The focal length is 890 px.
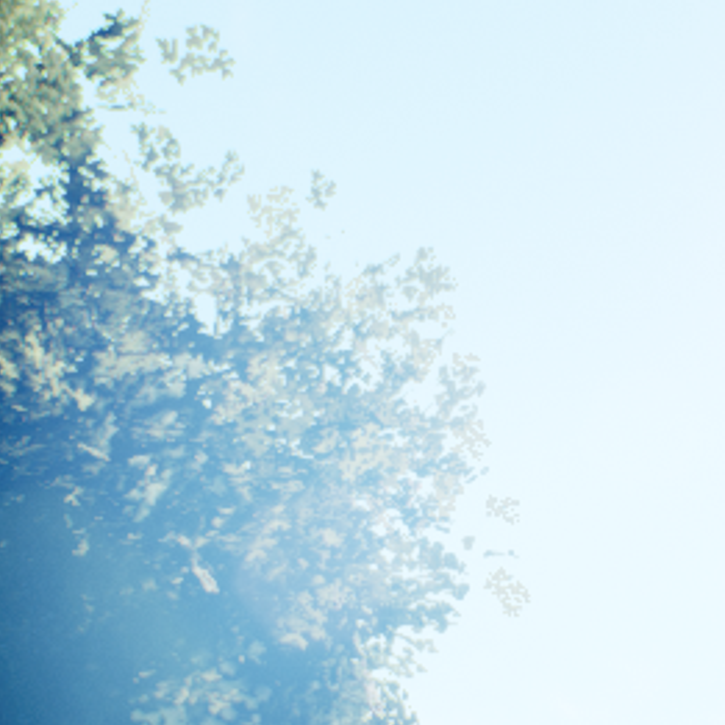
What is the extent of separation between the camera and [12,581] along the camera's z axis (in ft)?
42.6

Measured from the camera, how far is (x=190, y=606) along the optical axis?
13332 millimetres

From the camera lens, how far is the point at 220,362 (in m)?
17.2

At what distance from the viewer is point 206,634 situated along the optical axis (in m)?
13.2

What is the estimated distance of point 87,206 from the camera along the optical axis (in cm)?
1635

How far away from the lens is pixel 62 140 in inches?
535

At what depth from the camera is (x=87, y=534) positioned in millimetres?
11520
